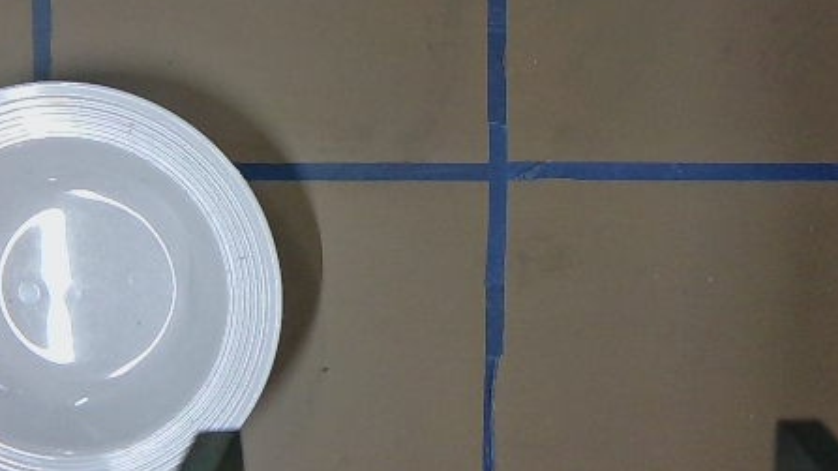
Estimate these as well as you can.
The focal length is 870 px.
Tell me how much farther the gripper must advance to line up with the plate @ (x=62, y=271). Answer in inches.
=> 11.9 inches
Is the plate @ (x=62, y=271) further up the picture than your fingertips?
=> yes
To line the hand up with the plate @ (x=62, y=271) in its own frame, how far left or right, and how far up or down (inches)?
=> left by 8.4 inches, down by 2.0 inches
